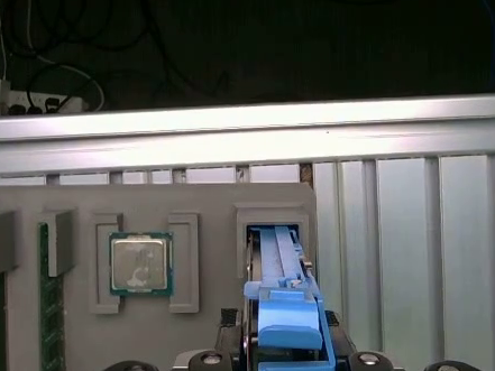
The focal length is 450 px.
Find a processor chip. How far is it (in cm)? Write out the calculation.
Location: (140, 262)
Edges: (110, 263), (170, 263)
Size in pixels = 170 - 110 = 60 px
Real size ≈ 3.5 cm
Depth = focal length · real size / size in pixels = 450 · 3.5 / 60 = 26.2 cm
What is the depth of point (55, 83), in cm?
111.3
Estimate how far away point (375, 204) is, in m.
0.28
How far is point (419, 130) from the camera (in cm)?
28.3
